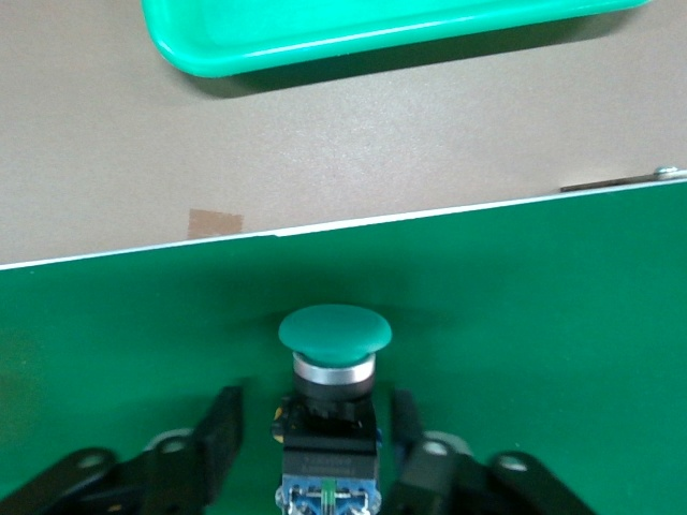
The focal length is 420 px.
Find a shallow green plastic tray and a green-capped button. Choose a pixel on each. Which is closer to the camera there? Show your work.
Shallow green plastic tray: at (210, 38), depth ≈ 21.1 cm
Green-capped button: at (335, 335), depth ≈ 13.7 cm
Compare the depths: 13.7 < 21.1
Closer: green-capped button
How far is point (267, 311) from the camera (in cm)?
15.8
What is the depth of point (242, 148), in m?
0.221
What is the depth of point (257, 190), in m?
0.224
